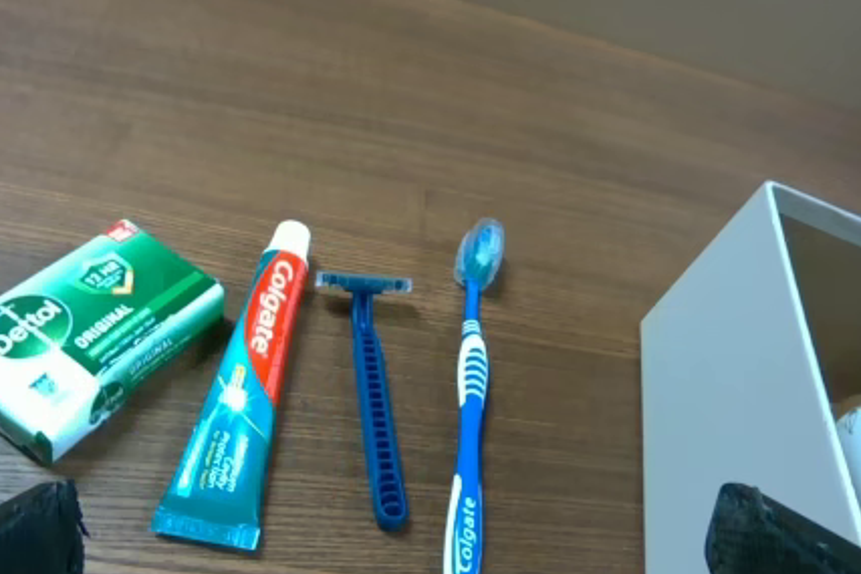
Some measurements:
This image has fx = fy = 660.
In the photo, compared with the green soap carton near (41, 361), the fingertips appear lower.
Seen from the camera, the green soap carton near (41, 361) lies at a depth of 21cm.
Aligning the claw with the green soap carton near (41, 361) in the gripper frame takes 12cm to the left and 4cm down.
